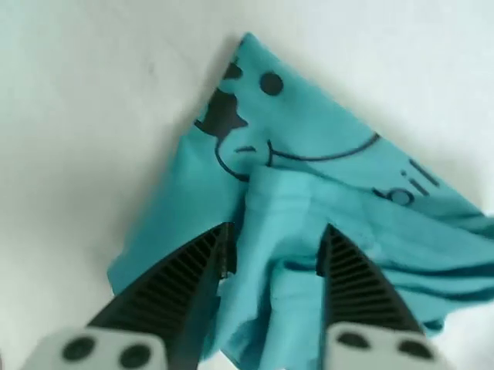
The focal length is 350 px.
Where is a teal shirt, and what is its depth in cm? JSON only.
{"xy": [309, 169], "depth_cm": 17.1}
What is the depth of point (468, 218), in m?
0.179
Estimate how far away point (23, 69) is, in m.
0.170
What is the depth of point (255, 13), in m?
0.163
